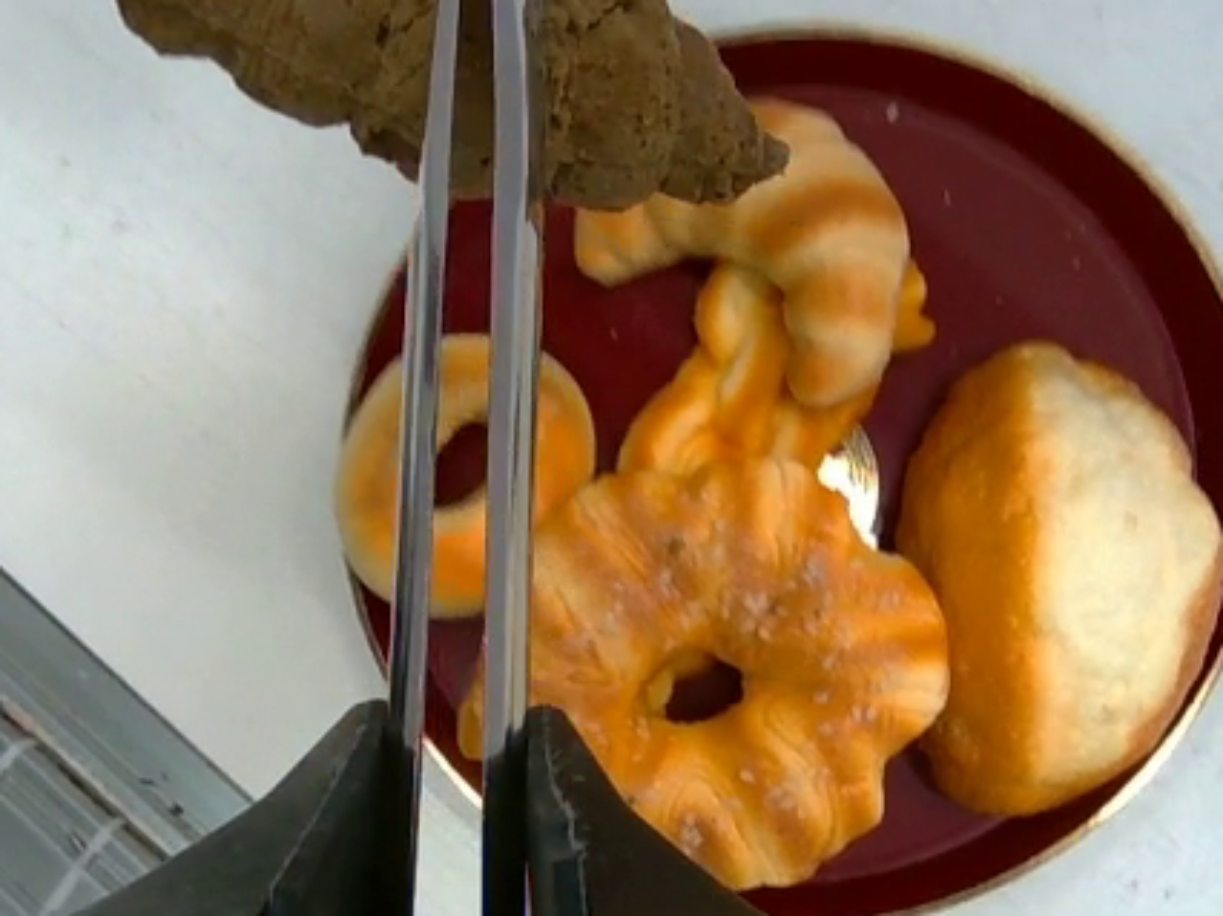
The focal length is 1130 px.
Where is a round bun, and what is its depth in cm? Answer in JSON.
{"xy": [1063, 538], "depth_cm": 32.4}
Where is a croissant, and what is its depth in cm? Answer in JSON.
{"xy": [822, 228], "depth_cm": 33.4}
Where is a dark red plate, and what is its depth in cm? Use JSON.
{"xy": [1043, 236], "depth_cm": 38.3}
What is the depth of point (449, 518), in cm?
37.5
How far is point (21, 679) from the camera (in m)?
0.461
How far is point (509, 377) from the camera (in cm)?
14.2
